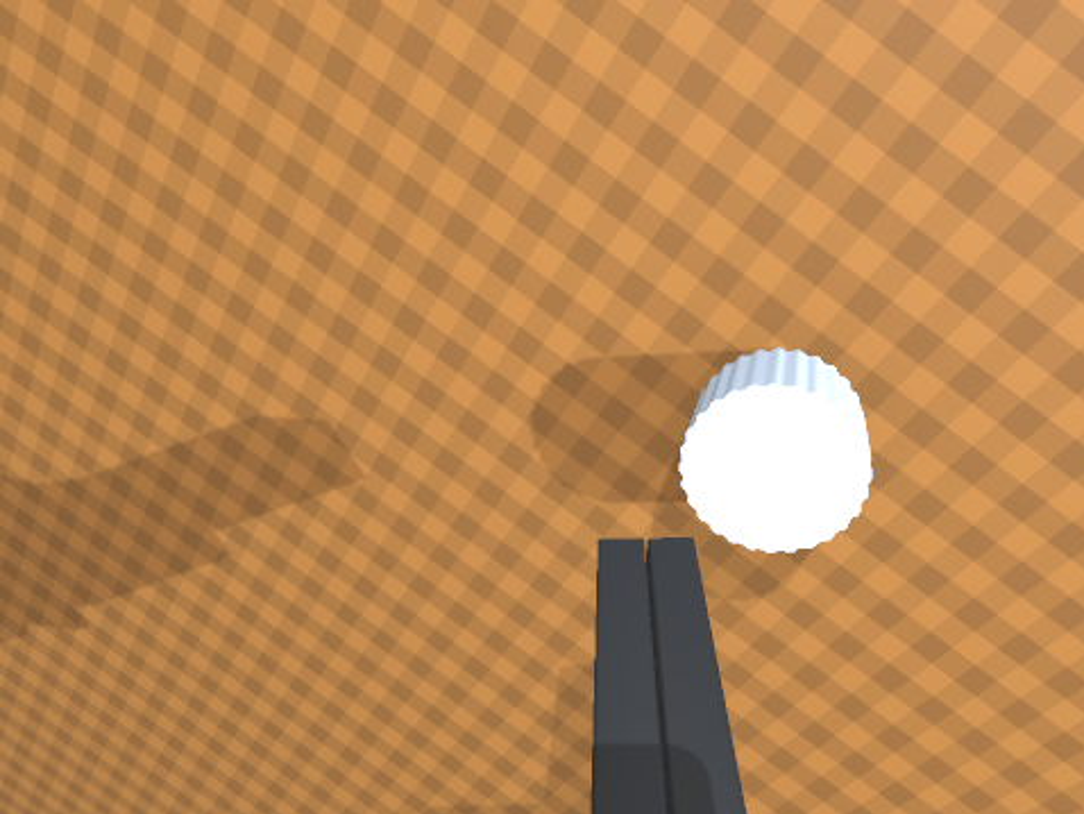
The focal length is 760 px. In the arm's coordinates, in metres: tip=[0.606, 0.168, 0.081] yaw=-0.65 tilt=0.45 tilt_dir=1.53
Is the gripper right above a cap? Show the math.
Cap: pixel (776, 452)
Going straight down, the gripper lands at: (691, 436)
Offset right in the picture ≈ 0.022 m
Offset up in the picture ≈ 0.009 m (measured parallel to the ground, though from here the point appears below the landing spot)
Picture right, in the arm's axes = (cos(yaw), sin(yaw)) = (cos(-0.65), sin(-0.65)) = (0.796, -0.605)
Picture up, in the arm's axes = (-sin(yaw), cos(yaw)) = (0.605, 0.796)
Move = offset right * picture right + offset up * picture up = 0.022 * (0.796, -0.605) + 0.009 * (0.605, 0.796) = (0.023, -0.006) m
New position = tip + move = (0.606, 0.168) + (0.023, -0.006) = (0.629, 0.162) m
Distance to move = sqrt(0.023^2 + (-0.006)^2) = 0.024 m
Lined up (within 0.02 m)? 0.024 >= 0.02, so no
